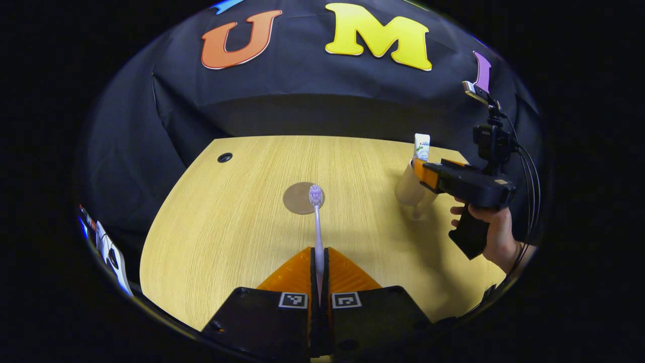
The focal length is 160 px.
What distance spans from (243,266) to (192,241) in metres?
0.146

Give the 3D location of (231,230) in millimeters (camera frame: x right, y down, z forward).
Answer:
(-189, 112, 282)

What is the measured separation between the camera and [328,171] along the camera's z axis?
0.437 m

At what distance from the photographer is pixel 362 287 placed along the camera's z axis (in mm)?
80

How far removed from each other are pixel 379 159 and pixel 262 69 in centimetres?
50.9

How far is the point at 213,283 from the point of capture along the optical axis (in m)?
0.189

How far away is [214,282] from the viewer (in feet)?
0.624

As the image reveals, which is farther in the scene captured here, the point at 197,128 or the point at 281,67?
the point at 197,128

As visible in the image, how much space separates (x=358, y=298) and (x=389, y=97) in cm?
59.1

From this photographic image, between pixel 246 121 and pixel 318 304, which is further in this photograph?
pixel 246 121

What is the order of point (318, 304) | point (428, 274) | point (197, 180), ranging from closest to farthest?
point (318, 304) → point (428, 274) → point (197, 180)

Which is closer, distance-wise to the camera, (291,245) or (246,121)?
(291,245)

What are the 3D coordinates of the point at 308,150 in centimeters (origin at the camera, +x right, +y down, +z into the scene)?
(-4.4, -12.1, 50.4)

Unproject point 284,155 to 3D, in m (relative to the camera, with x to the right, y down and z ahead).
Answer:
(-0.116, -0.099, 0.483)

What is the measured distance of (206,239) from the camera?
0.836ft

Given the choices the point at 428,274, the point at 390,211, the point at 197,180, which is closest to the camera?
the point at 428,274

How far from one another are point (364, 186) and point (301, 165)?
0.191 m

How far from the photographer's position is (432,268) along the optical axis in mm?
224

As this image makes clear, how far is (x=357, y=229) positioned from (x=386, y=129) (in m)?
0.456

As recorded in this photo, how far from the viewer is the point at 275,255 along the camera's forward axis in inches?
9.99

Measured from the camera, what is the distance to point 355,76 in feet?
1.286

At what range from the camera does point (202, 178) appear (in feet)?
1.276

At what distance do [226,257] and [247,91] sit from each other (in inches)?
21.26
